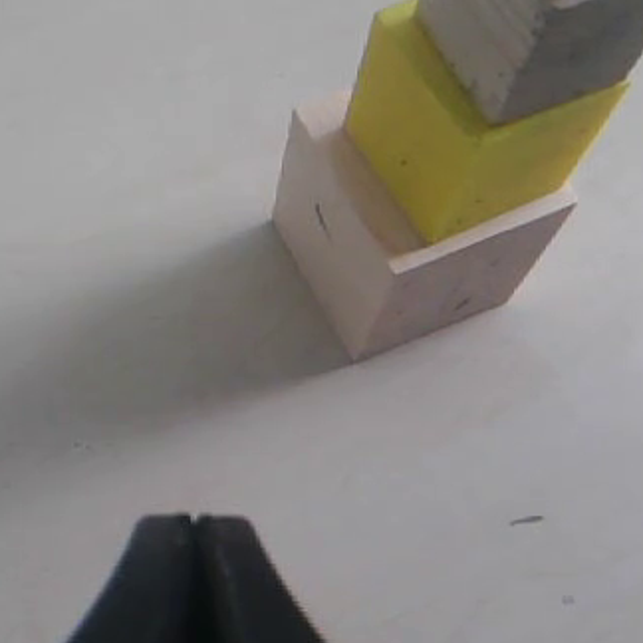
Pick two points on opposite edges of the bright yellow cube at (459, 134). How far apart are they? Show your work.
True size ≈ 8.2 cm
Edge pixels: (353, 94), (568, 177)
Size in the image = √((568 − 353)² + (177 − 94)²) = 230 px
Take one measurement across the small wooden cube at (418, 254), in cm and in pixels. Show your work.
True size ≈ 10.7 cm
Edge pixels: (279, 195), (511, 294)
Size in the image = √((511 − 279)² + (294 − 195)²) = 252 px
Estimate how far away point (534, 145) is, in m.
0.317
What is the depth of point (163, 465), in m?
0.393
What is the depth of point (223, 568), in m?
0.100
